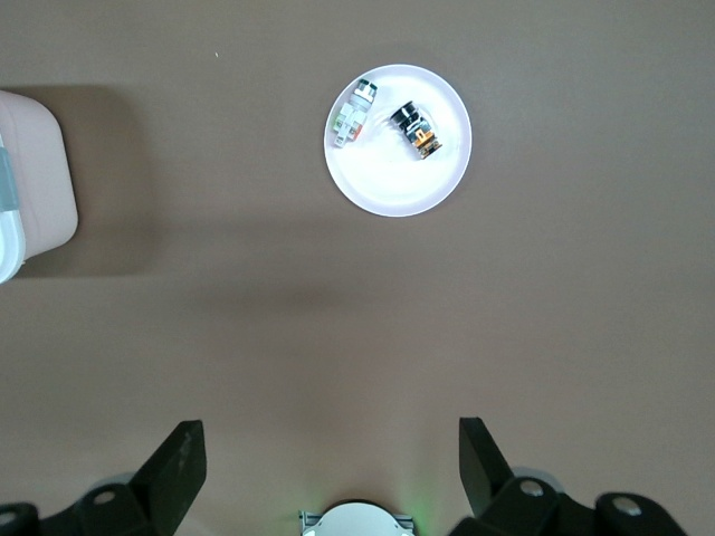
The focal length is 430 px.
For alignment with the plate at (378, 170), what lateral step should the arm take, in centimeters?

3.8 centimeters right

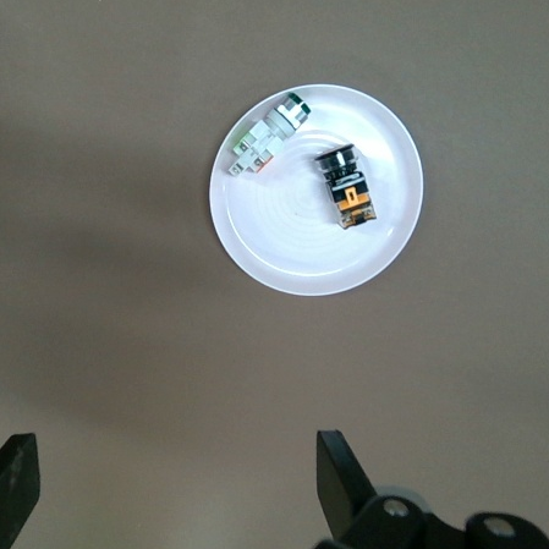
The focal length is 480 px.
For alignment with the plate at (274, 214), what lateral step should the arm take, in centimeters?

7.4 centimeters right

